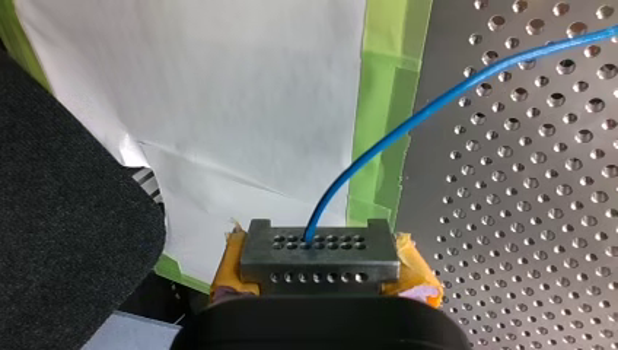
Depth-wise, which is further back, the point at (276, 133) or the point at (156, 279)? Answer in a sentence.
=> From the camera's viewpoint, the farther of the point at (276, 133) and the point at (156, 279) is the point at (156, 279).
Depth-wise, which is further back, the point at (191, 98) or the point at (535, 26)? Answer in a sentence.
=> From the camera's viewpoint, the farther of the point at (191, 98) and the point at (535, 26) is the point at (191, 98).
Depth-wise, which is further back, the point at (133, 174) or the point at (32, 286)? Answer in a sentence.
=> From the camera's viewpoint, the farther of the point at (133, 174) and the point at (32, 286) is the point at (133, 174).
How far is the point at (83, 83) from where the picture was taken? No need to be exact. Answer in a sentence.
=> Measured from the camera, the point at (83, 83) is 19 in away.
